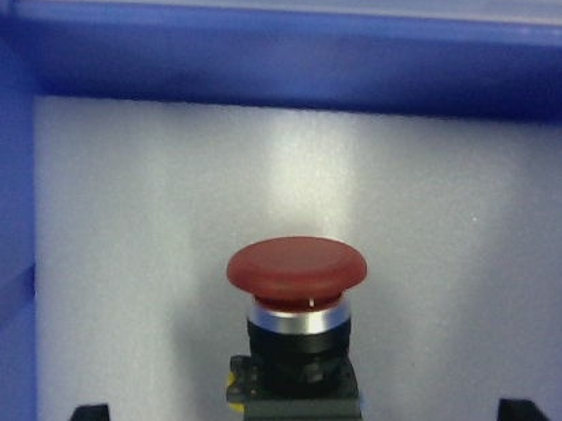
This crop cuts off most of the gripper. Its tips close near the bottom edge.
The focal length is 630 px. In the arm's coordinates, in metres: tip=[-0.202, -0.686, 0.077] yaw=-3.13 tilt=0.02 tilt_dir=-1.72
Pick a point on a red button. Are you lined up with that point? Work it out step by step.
Red button: pixel (295, 274)
Where the gripper would land: (298, 403)
Error right in the image ≈ -0.001 m
Error up in the image ≈ 0.035 m
Image right, in the arm's axes = (cos(yaw), sin(yaw)) = (cos(-3.13), sin(-3.13)) = (-1.000, -0.012)
Image up, in the arm's axes = (-sin(yaw), cos(yaw)) = (0.012, -1.000)
Move = error right × image right + error up × image up = -0.001 × (-1.000, -0.012) + 0.035 × (0.012, -1.000) = (0.001, -0.035) m
Target = tip + move = (-0.202, -0.686) + (0.001, -0.035) = (-0.201, -0.721) m
Length of the move = √(0.001² + (-0.035)²) = 0.035 m
Lined up (within 0.02 m)? 0.035 ≥ 0.02, so no
